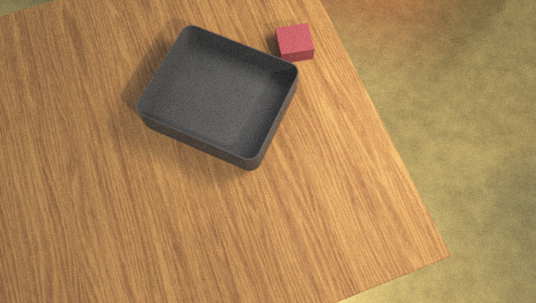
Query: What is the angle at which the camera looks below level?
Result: 69°.
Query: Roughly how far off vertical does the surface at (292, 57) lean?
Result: 0°.
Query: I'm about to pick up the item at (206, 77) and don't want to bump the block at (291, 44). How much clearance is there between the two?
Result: 21 millimetres.
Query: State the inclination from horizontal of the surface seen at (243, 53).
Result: 90°.
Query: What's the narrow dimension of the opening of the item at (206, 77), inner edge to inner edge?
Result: 190 millimetres.
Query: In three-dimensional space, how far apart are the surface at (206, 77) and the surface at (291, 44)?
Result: 167 millimetres.
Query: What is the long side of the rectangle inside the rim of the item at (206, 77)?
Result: 220 millimetres.
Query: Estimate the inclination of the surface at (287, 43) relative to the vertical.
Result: 90°.
